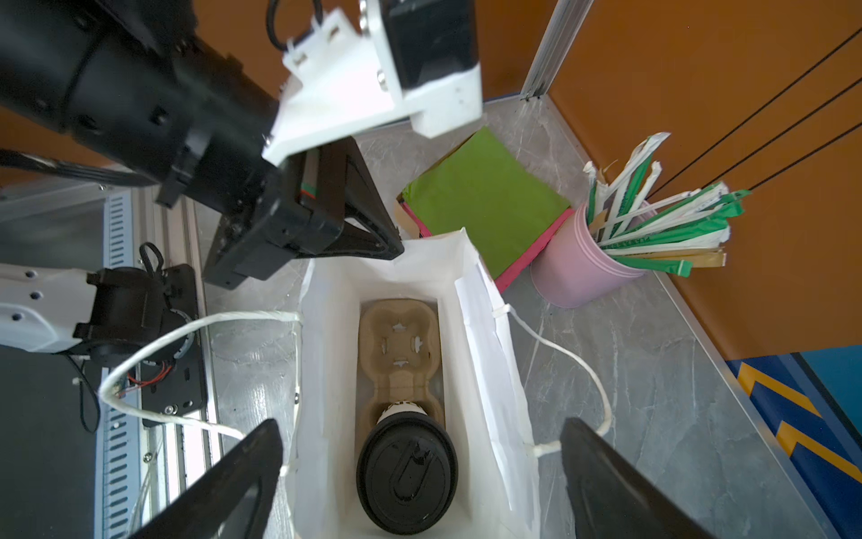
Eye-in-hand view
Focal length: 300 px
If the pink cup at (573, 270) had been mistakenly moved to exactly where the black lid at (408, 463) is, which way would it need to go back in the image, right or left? right
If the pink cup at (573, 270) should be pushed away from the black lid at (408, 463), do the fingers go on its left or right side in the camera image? left
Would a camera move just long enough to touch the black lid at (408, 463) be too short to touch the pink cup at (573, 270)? yes
